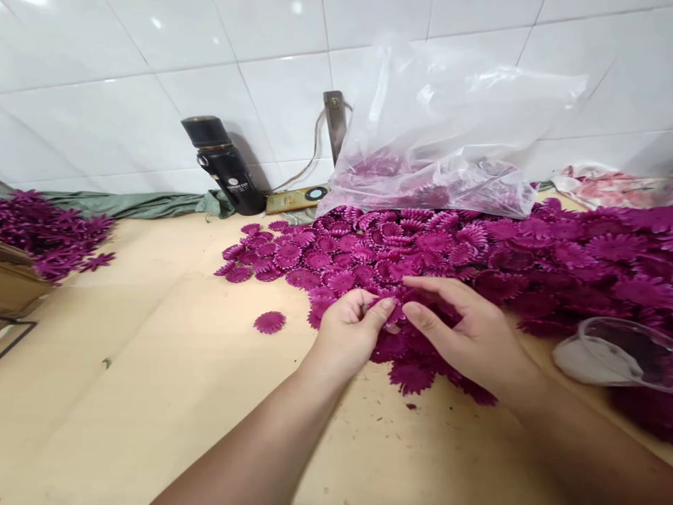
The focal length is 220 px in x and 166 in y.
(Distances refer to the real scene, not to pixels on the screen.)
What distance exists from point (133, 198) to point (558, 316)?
892 mm

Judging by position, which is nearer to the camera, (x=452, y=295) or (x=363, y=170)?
(x=452, y=295)

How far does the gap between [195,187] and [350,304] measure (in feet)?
2.048

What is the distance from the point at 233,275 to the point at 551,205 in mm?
502

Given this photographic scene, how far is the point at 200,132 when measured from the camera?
38.8cm

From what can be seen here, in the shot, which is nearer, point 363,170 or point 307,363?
point 307,363

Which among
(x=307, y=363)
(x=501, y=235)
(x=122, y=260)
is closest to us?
(x=307, y=363)

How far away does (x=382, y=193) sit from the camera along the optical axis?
0.339 m

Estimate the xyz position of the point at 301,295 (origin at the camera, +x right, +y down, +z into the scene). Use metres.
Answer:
(-0.051, 0.084, 0.327)

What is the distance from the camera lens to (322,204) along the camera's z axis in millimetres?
429

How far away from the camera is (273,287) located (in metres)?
0.344

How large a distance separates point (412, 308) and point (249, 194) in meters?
0.472

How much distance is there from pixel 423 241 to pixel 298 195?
1.126 feet

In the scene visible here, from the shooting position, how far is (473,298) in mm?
170

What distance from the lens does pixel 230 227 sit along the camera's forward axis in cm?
51.6

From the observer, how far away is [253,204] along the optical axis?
0.520 m

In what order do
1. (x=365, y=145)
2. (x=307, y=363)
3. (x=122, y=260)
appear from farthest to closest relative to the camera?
(x=122, y=260) → (x=365, y=145) → (x=307, y=363)

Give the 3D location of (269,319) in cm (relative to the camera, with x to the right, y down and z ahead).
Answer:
(-8.8, 11.7, 29.0)

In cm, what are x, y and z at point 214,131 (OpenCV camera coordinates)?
(-21.2, -27.9, 39.2)

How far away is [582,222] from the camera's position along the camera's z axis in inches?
10.21

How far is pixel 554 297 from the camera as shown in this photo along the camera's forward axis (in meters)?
0.233

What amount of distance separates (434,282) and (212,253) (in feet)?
1.363

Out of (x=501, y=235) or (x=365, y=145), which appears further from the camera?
(x=365, y=145)
